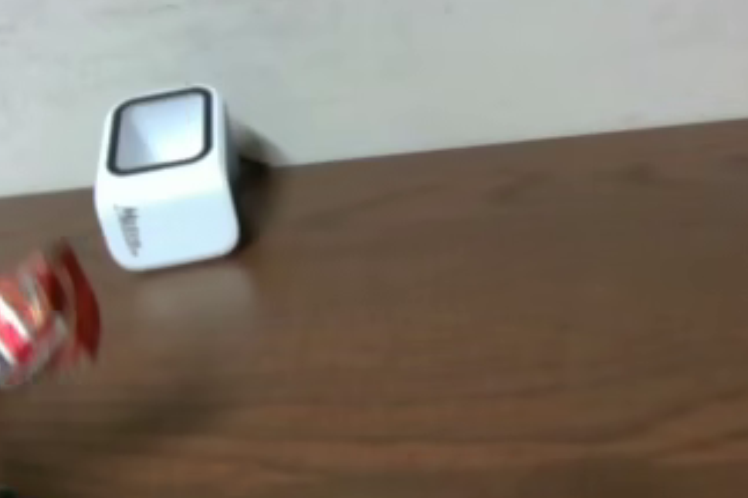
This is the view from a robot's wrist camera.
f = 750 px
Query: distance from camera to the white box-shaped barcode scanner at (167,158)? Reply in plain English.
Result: From the lens, the white box-shaped barcode scanner at (167,158) is about 0.49 m away.
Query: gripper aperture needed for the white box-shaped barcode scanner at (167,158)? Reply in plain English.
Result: Width-wise, the white box-shaped barcode scanner at (167,158) comes in at 0.09 m.
